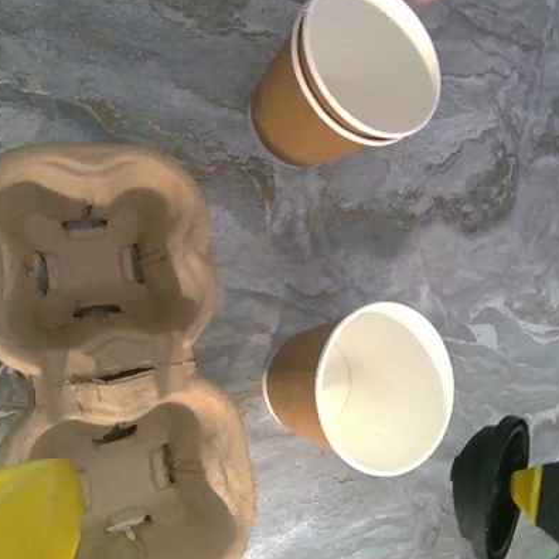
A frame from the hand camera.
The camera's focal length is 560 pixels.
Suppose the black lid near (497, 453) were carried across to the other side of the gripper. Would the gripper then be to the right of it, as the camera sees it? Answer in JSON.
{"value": "yes"}
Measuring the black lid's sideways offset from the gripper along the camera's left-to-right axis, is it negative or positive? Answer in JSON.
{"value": "positive"}
